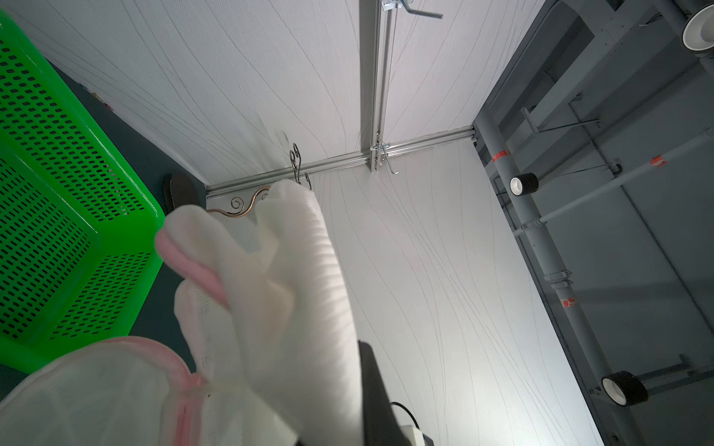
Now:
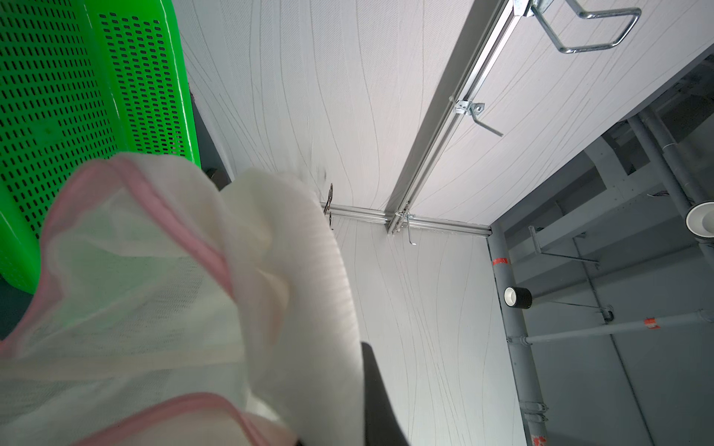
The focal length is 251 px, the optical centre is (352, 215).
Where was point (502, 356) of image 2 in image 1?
[510, 246]
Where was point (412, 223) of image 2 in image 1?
[391, 152]
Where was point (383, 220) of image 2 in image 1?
[362, 160]
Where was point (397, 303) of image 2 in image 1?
[399, 234]
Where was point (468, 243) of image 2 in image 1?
[454, 150]
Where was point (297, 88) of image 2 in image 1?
[209, 51]
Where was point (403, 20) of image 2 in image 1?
out of view
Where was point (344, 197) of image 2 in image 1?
[315, 152]
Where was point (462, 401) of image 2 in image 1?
[481, 298]
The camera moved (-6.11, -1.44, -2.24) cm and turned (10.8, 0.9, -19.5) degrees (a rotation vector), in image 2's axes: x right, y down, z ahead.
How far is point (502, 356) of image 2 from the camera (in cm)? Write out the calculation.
In image 1: (510, 246)
Lens distortion: small, but non-square pixels can throw off triangulation
Estimated depth ≈ 77.5 cm
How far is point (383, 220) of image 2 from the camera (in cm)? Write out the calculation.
In image 1: (362, 160)
Lens distortion: small
With the camera's turn undone = (362, 160) rotated by (-10.8, -0.9, 19.5) degrees = (367, 213)
Disparity in x = 367 - 383 = -16 px
Pixels from centre = 367 - 352 = 15 px
Depth = (focal length · move right - pixels from centre · move ahead) / disparity = (251 · (-6.11) - 15 · (-2.24)) / (-16) = (-1533.61 - (-33.6)) / (-16) = -1500.01 / (-16) = 93.8 cm
